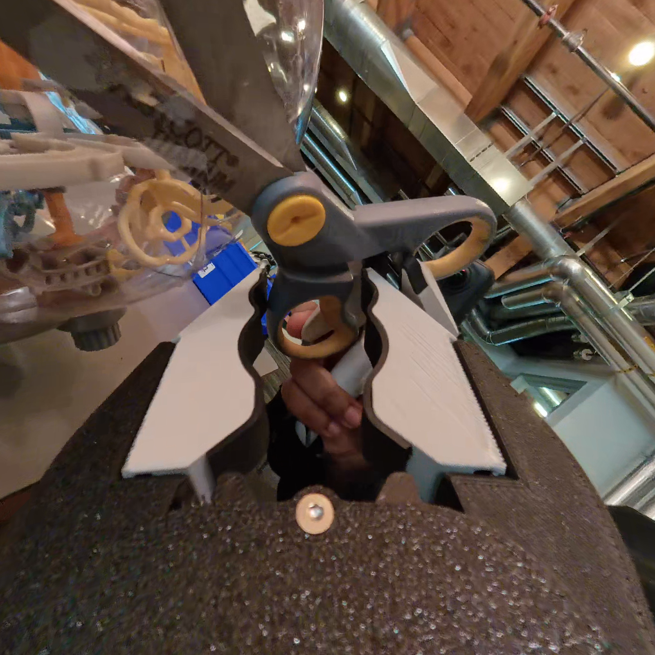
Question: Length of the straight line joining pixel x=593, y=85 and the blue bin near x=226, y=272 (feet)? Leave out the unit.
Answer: 10.4

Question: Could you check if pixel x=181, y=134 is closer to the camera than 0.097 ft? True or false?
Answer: false

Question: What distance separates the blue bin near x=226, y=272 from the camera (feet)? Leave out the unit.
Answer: 1.8

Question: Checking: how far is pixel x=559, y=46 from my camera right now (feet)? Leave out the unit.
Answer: 7.5

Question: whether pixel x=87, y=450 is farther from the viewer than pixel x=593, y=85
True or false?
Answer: false

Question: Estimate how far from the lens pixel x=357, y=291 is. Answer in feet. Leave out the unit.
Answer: 0.5

